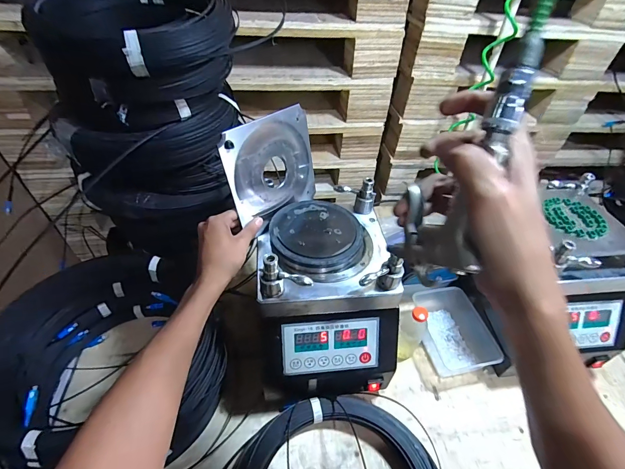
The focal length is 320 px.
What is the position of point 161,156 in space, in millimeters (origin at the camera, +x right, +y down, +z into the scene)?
(-267, -138, 575)

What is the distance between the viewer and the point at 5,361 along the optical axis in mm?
441

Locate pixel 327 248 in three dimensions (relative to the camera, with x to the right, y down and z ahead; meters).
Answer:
(0.023, 0.022, 0.483)

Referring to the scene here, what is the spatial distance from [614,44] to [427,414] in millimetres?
1048

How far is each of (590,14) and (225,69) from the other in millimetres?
930

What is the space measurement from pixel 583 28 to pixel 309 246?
0.932 meters

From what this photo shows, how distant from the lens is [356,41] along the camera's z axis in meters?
0.787

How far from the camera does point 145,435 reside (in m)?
0.276

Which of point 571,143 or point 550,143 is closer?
point 550,143

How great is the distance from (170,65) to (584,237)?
714mm

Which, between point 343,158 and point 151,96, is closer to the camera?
point 151,96

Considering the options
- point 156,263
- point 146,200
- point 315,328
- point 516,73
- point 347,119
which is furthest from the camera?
point 347,119

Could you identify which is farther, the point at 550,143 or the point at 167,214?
the point at 550,143

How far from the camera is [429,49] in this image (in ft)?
2.671

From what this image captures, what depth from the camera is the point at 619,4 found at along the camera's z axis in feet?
2.547

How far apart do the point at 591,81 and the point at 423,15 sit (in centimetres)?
55.1

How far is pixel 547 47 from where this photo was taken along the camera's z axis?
0.901m

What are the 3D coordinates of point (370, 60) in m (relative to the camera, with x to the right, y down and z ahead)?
(0.147, -0.439, 0.820)

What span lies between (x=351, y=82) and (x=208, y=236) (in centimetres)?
61.2

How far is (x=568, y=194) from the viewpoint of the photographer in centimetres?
63.1

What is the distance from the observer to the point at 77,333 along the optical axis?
578 millimetres

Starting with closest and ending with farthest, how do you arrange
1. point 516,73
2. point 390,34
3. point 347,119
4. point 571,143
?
point 516,73 < point 390,34 < point 347,119 < point 571,143

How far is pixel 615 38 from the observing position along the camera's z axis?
850 millimetres
